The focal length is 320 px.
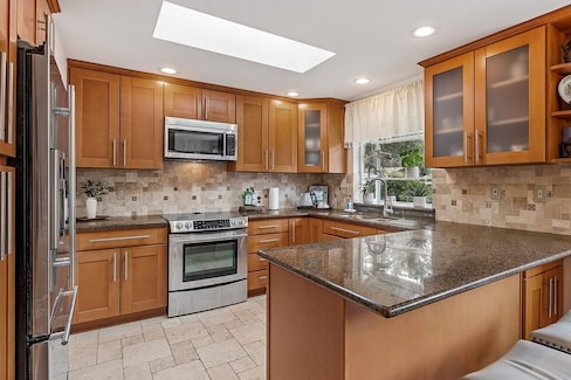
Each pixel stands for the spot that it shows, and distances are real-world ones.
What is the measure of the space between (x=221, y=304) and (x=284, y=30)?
104 inches

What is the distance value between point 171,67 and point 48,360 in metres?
2.53

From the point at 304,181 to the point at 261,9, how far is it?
2.90 m

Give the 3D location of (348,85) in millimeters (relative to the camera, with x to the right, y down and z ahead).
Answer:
(722, -1191, 3563)

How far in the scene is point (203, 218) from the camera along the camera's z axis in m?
3.40

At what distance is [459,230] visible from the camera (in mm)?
2401

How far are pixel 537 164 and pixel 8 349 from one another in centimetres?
299

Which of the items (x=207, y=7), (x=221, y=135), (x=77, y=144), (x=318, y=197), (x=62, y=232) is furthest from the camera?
(x=318, y=197)

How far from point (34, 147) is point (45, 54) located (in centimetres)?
34

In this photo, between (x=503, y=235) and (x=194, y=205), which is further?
(x=194, y=205)

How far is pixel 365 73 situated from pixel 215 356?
2808mm

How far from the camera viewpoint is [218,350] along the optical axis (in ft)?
8.27

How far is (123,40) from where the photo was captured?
8.28 ft

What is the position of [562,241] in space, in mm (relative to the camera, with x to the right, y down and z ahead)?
(1752, 325, 1908)

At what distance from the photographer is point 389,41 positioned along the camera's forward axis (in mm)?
2378

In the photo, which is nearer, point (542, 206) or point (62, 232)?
point (62, 232)

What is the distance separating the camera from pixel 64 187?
1.63m

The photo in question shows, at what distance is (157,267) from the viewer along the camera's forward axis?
10.3ft

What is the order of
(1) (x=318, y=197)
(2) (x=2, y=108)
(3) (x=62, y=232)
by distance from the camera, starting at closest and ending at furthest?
(2) (x=2, y=108), (3) (x=62, y=232), (1) (x=318, y=197)

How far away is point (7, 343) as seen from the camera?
113cm

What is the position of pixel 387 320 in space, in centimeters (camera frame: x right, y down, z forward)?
(41, 52, 127)

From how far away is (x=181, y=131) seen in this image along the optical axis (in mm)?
3442
